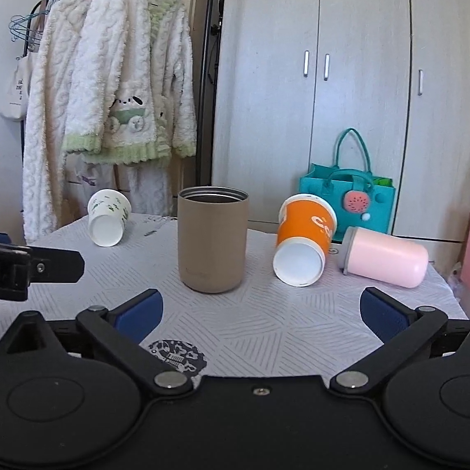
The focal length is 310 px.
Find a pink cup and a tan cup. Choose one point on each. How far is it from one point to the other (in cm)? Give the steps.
Pink cup: at (385, 256), depth ~ 35.8 cm
Tan cup: at (212, 239), depth ~ 29.9 cm
Difference across the image ~ 20.4 cm
Depth difference = 35.8 - 29.9 = 5.9 cm
Total distance = sqrt(difference across the image**2 + depth difference**2) = sqrt(20.4**2 + 5.9**2) = 21.2 cm
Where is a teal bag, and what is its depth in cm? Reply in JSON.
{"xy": [347, 198], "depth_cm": 87.2}
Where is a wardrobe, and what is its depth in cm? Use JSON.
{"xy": [347, 79], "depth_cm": 96.9}
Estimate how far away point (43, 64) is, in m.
0.712
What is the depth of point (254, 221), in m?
1.156
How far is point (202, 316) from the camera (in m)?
0.281
